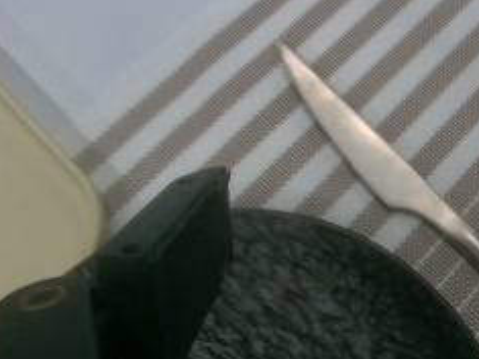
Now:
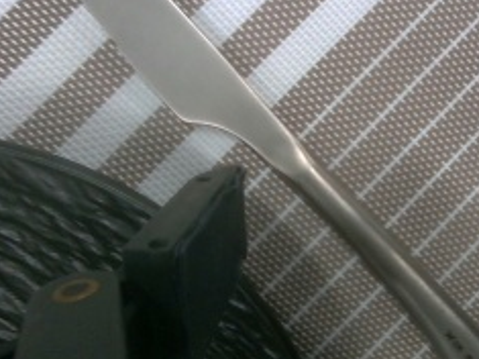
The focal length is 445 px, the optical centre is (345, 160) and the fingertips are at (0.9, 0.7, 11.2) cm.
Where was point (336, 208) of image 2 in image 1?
out of view
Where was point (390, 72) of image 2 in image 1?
out of view
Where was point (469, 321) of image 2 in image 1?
out of view
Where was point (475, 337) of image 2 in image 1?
out of view
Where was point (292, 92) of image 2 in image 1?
[452, 189]
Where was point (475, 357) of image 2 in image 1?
out of view
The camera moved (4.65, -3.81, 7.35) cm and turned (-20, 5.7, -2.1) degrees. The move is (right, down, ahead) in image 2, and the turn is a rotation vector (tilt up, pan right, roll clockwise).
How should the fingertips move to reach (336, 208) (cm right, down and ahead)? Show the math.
In image 1: out of view, so can't triangulate
Depth ≈ 13.4 cm
Right of the camera = (x - centre x) × depth / focal length = (336 - 345) × 13.4 / 445 = -0.3 cm
Down from the camera = (y - centre y) × depth / focal length = (208 - 160) × 13.4 / 445 = 1.4 cm
From the fingertips = (right, down, depth) - fingertips = (-0.3, 1.4, 13.4) - (0.9, 0.7, 11.2) = (-1.2, 0.7, 2.2) cm
Between the fingers? no
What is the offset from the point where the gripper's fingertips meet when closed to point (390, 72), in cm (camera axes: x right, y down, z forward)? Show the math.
In image 1: out of view, so can't triangulate
Depth ≈ 13.6 cm
Right of the camera = (x - centre x) × depth / focal length = (390 - 345) × 13.6 / 445 = 1.4 cm
Down from the camera = (y - centre y) × depth / focal length = (72 - 160) × 13.6 / 445 = -2.7 cm
From the fingertips = (right, down, depth) - fingertips = (1.4, -2.7, 13.6) - (0.9, 0.7, 11.2) = (0.5, -3.4, 2.4) cm
Between the fingers? no
